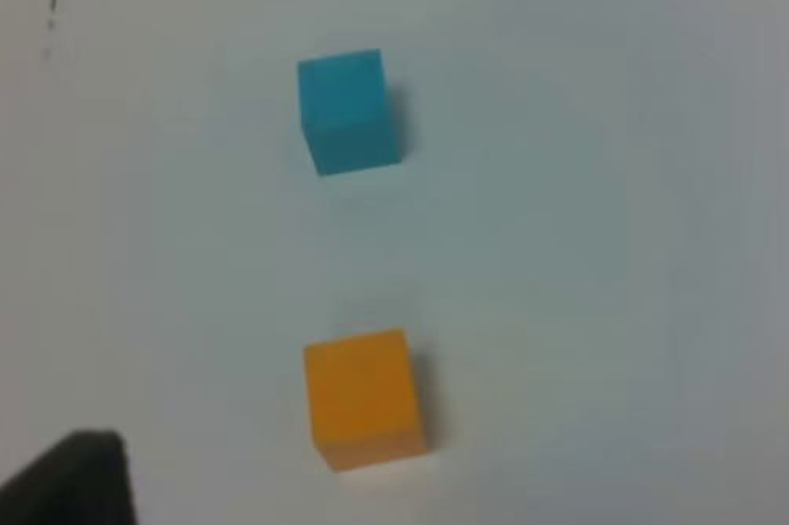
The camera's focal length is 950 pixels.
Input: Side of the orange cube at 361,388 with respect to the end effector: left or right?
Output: From what I can see, left.
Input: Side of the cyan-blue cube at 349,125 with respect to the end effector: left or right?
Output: From what I can see, left.
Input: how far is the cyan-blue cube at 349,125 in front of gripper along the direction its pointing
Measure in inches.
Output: 10.5 inches or so.
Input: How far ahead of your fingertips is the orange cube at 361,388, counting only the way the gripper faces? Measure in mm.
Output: About 177 millimeters, forward only.
